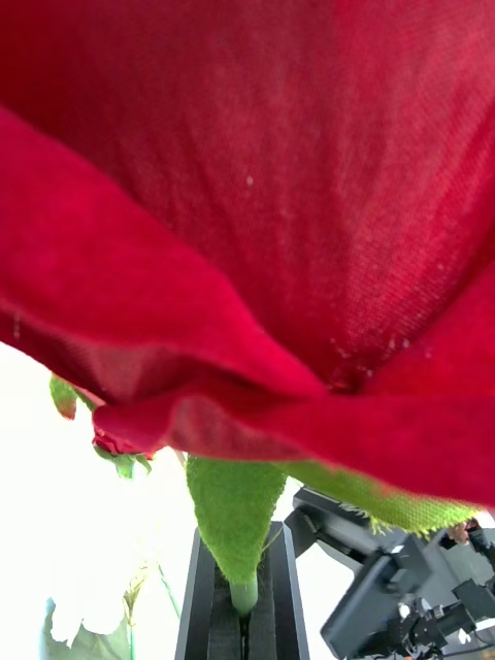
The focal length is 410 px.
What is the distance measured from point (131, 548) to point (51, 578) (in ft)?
0.33

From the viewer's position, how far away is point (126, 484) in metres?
0.48

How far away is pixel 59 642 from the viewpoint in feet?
1.06

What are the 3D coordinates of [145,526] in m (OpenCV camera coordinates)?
(-0.115, 0.228, 0.467)

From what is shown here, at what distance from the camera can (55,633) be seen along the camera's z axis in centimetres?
32.4

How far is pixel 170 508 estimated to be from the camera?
1.700 ft

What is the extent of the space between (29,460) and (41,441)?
27 mm

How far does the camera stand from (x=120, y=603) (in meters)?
0.39

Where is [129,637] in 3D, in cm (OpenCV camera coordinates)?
(-10.8, 28.7, 37.2)

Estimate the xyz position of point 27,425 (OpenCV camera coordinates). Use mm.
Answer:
(-223, 98, 411)

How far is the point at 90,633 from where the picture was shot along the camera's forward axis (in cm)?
34.6

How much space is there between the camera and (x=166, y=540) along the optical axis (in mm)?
479

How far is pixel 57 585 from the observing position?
1.134 ft

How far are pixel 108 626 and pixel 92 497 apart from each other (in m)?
0.12

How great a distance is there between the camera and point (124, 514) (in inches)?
17.75

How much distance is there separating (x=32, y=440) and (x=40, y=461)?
0.02 metres
